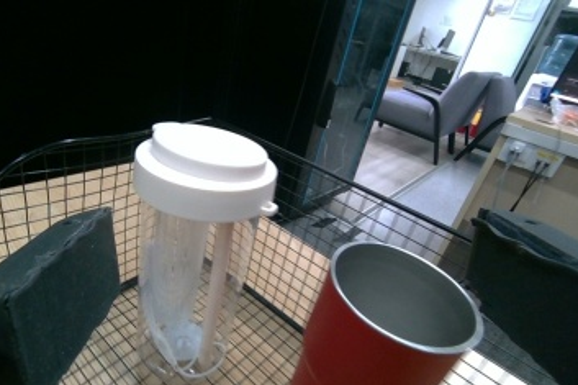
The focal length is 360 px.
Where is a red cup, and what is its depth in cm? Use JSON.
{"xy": [395, 325], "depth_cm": 24.4}
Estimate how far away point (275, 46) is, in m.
1.313
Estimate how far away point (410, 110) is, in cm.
303.2
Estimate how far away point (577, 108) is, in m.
1.261
